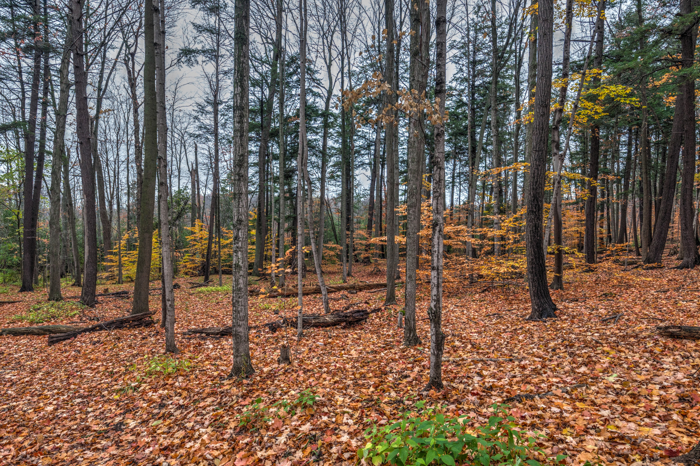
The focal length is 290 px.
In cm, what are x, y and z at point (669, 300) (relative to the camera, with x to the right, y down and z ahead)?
(758, 161, 679)

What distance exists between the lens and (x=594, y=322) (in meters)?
6.06

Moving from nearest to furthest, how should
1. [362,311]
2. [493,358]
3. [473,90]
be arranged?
[493,358] → [362,311] → [473,90]

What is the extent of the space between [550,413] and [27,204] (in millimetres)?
19801

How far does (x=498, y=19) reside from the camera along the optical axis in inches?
555

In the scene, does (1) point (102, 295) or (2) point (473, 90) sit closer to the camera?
(1) point (102, 295)

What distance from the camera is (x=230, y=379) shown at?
4.98 m

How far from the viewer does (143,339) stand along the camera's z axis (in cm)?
733

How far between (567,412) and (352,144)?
14756 mm

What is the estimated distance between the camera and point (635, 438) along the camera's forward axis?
264 cm

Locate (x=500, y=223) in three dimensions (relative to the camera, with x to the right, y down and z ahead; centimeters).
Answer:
(636, -40, 1212)

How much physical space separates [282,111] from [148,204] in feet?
25.4

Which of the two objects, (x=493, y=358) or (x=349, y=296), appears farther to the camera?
(x=349, y=296)

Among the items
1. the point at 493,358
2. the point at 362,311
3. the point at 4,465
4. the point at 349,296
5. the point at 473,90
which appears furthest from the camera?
the point at 473,90

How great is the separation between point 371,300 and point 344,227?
24.1 feet

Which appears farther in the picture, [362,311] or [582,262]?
[582,262]

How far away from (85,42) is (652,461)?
1614 cm

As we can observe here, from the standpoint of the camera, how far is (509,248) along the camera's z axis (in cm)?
1216

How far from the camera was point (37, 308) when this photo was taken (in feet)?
32.5

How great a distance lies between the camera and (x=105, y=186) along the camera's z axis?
77.0 ft

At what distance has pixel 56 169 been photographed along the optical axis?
1098cm

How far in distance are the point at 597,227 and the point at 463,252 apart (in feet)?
28.9

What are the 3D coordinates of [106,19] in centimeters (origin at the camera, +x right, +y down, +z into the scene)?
(-956, -837, 1123)
